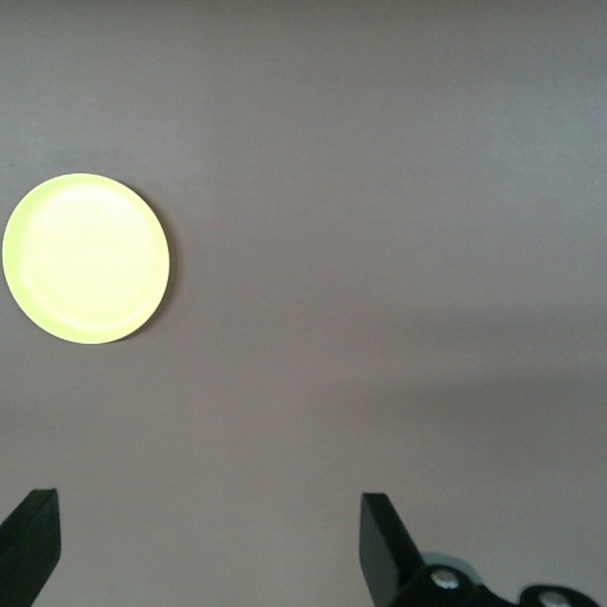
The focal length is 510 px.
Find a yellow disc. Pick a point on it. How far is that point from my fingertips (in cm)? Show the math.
Where the fingertips would meet: pixel (215, 505), depth ≈ 16.4 cm
Yellow disc: pixel (85, 254), depth ≈ 56.7 cm
Forward = object depth − fingertip depth = 56.7 − 16.4 = 40.3 cm
Right of the fingertips ≈ -17.1 cm
Down from the fingertips ≈ -13.2 cm
Straight-line distance = √(forward² + right² + down²) = √(40.3² + (-17.1)² + (-13.2)²) = 45.7 cm
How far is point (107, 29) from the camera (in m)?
0.528
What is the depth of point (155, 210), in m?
0.558
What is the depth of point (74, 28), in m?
0.529
